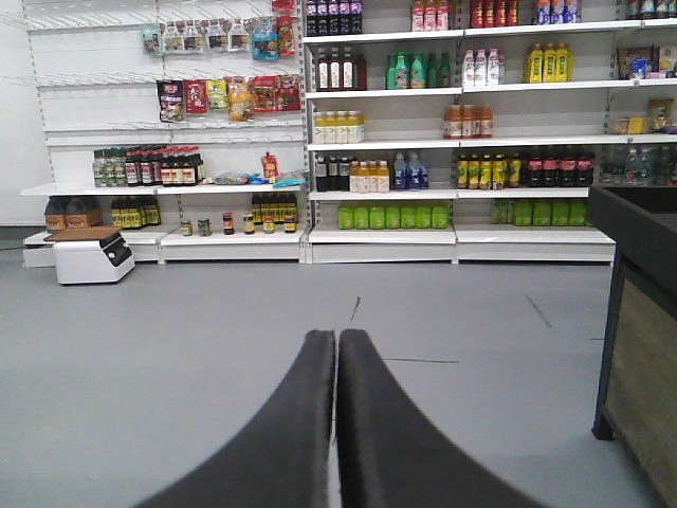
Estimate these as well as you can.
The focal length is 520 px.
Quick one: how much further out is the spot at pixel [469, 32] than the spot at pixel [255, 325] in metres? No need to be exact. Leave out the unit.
0.5
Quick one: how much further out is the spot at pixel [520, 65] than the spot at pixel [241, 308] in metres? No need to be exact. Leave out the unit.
0.5
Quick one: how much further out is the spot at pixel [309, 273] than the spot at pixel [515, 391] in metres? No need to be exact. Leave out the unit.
1.2
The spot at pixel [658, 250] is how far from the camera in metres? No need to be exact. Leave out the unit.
1.1
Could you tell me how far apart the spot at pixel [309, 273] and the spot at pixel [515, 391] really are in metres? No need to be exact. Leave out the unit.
1.5
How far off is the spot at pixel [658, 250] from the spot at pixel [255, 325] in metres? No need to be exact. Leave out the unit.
1.7
